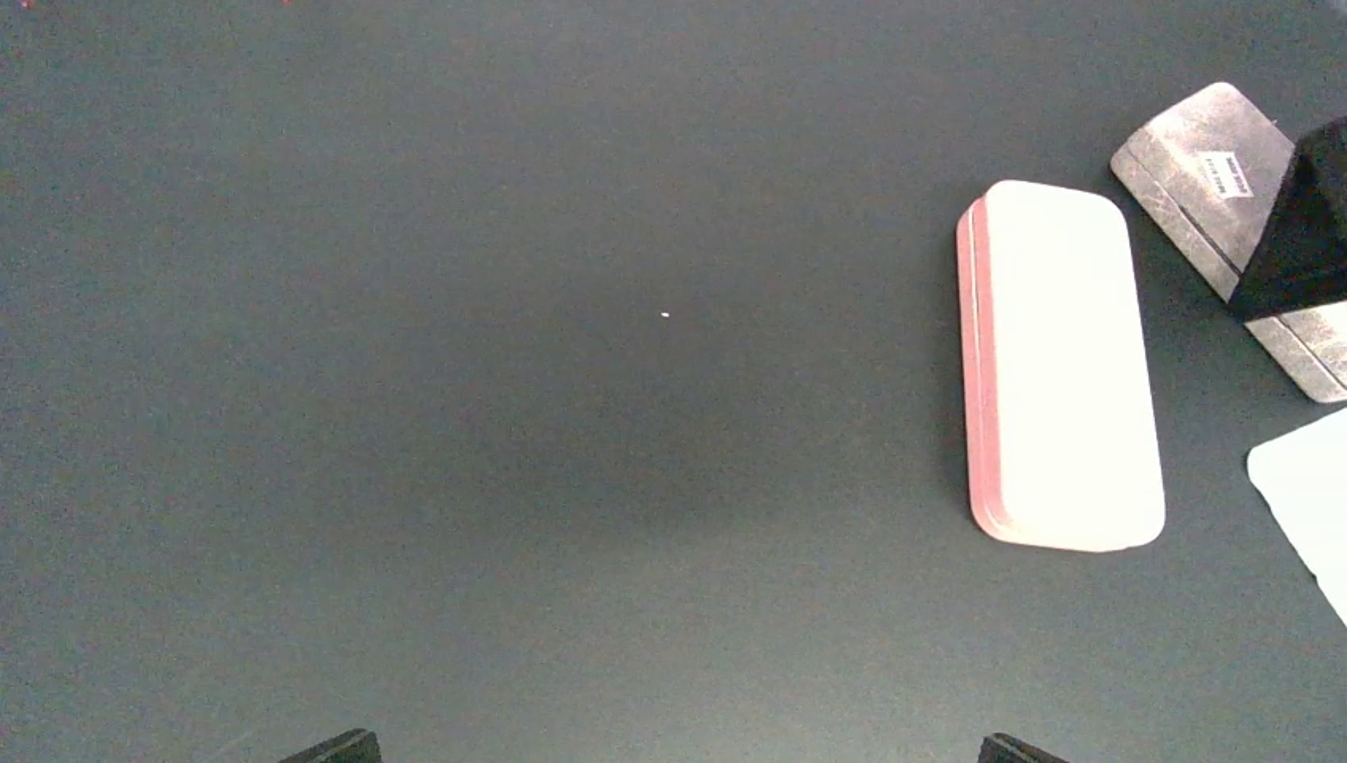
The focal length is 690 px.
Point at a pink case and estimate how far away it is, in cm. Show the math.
Position in the image: (1063, 452)
Opposite edges: (965, 370), (1144, 361)
Apparent size = √((1144 − 965)² + (370 − 361)²) = 179 px
Real size ≈ 7.4 cm
Distance = focal length × real size / apparent size = 690 × 7.4 / 179 = 28.5 cm
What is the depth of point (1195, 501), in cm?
30.8
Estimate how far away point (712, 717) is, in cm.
25.4
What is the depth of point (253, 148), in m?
0.308
